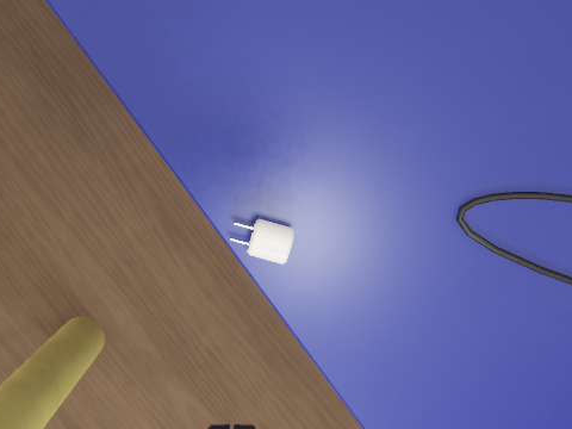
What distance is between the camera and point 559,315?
0.471 meters

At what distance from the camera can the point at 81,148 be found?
1.056m

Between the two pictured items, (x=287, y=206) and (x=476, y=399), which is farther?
(x=476, y=399)

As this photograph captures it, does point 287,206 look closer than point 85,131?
Yes

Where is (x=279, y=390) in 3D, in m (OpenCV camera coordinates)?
(-0.014, 0.359, 1.139)

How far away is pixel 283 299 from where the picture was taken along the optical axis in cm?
45.6

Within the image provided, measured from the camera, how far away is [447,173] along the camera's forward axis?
0.451 meters

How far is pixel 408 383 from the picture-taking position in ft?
1.546

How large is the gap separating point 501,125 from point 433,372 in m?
0.207

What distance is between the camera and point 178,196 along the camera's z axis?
3.538ft

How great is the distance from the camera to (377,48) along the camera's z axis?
436 millimetres

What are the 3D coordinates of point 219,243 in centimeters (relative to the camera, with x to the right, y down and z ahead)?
(-13.1, 5.8, 109.5)

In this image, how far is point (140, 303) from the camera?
1101mm

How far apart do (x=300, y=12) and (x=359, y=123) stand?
0.096 m

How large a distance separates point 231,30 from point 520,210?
0.269 meters

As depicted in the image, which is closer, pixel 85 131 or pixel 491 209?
pixel 491 209

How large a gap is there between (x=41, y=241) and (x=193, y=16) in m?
0.797
